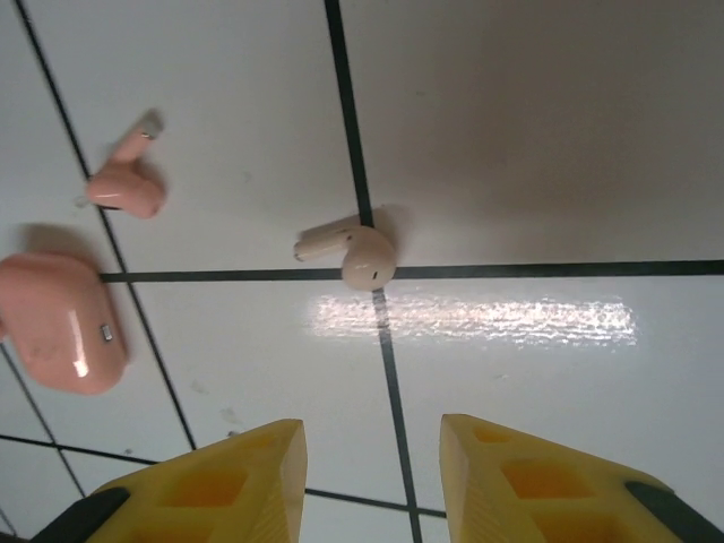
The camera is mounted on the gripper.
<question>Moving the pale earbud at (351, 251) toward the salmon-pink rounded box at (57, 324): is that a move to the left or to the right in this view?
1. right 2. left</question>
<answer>2</answer>
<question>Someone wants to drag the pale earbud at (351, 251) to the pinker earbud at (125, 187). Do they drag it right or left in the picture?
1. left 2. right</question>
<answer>1</answer>
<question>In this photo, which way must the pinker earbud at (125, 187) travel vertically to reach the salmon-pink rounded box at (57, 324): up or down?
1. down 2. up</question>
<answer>1</answer>
